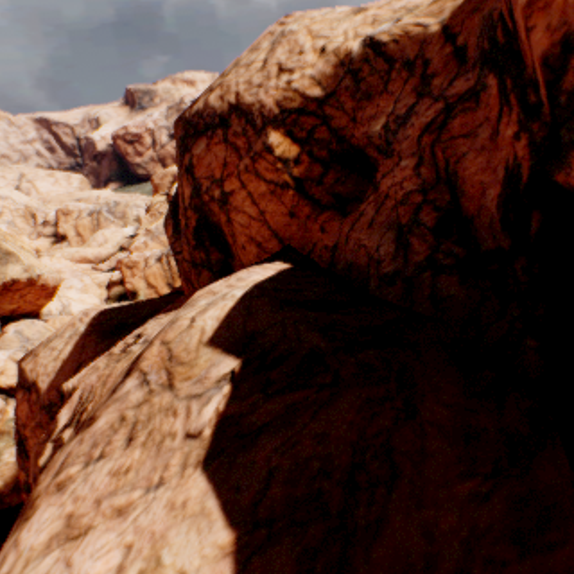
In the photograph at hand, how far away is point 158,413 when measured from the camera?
32.4 ft

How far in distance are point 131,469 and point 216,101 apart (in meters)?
11.1

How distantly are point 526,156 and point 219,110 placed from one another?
9973mm

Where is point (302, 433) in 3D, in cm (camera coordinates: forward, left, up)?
(787, -23, -202)

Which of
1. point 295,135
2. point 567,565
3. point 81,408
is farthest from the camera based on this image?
point 295,135

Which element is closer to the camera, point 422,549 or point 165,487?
point 422,549

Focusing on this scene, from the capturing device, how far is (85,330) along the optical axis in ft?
83.4

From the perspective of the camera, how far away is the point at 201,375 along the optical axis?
10033 mm

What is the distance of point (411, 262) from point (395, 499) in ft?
18.9

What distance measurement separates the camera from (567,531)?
5.60 metres

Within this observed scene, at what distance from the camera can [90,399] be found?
44.3ft

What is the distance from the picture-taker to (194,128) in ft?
58.3

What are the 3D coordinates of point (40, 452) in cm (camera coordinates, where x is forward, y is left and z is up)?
(1268, 521, -355)

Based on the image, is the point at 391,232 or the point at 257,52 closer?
the point at 391,232

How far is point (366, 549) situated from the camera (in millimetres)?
6155

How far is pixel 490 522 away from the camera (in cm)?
591

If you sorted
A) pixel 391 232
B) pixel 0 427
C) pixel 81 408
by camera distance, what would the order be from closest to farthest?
1. pixel 391 232
2. pixel 81 408
3. pixel 0 427

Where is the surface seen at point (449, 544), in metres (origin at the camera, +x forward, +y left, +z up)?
(5.91, -1.74, -2.74)

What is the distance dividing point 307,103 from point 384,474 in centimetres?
1032

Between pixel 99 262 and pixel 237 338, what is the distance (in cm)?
6009

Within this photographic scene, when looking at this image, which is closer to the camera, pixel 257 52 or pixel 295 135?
pixel 295 135

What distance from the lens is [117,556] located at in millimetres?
7601

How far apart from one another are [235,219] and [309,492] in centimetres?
1054
